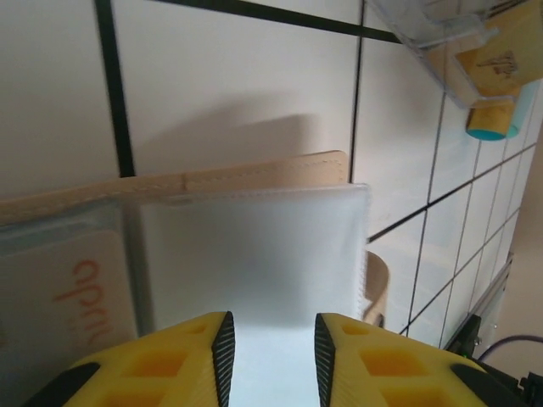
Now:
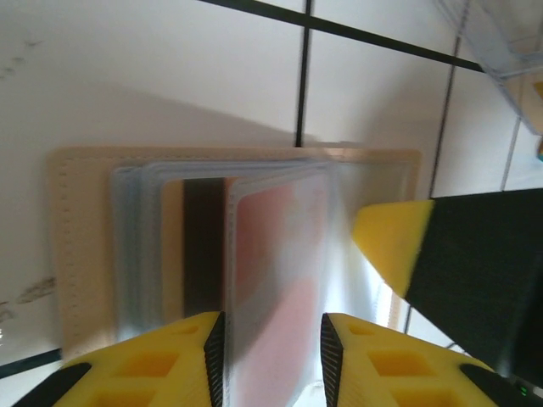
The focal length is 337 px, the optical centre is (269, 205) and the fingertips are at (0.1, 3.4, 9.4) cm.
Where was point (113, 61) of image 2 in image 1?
out of view
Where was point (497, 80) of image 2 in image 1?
[416, 52]
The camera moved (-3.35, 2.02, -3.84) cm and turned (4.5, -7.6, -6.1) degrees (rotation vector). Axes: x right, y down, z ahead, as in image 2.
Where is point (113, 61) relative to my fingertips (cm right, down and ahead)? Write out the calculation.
Match in image 1: out of view, so can't triangulate
Depth ~ 8.4 cm
Right of the camera = (x - centre x) * depth / focal length = (113 - 269) * 8.4 / 337 = -3.9 cm
Down from the camera = (y - centre y) * depth / focal length = (61 - 205) * 8.4 / 337 = -3.6 cm
Offset = (right, down, depth) - fingertips = (-3.9, -3.6, 8.4) - (0.1, 3.4, 9.4) = (-4.0, -7.0, -1.0) cm
Is that point where the fingertips would close? no
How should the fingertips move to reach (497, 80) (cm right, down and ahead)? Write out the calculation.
Match in image 1: (416, 52)
Lens distortion: small, but there's too little parallax to triangulate reliably
Depth ~ 20.0 cm
Right of the camera ~ 13.7 cm
Down from the camera ~ -7.5 cm
Offset = (right, down, depth) - fingertips = (13.7, -7.5, 20.0) - (0.1, 3.4, 9.4) = (13.6, -10.9, 10.6) cm
Is that point where the fingertips would close? no
